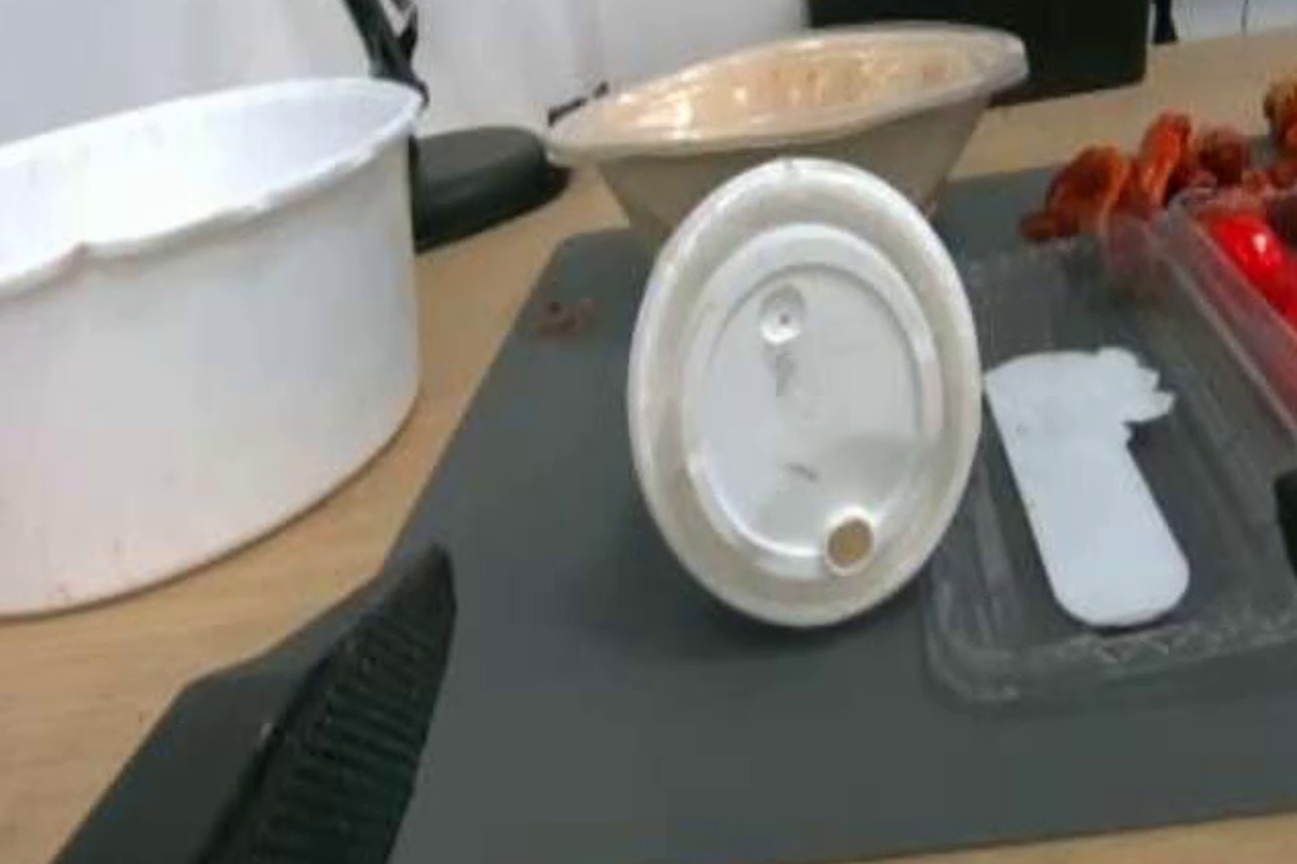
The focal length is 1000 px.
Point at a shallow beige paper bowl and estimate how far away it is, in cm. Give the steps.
Location: (650, 141)
Endpoints: (558, 162), (983, 108)
Size in the image = sqrt((983 - 558)^2 + (162 - 108)^2) = 428 px
Actual size: about 17.9 cm
Distance = focal length * actual size / size in the image = 1000 * 17.9 / 428 = 41.8 cm
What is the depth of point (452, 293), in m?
0.531
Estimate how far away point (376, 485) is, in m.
0.376
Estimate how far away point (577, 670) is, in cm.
26.9
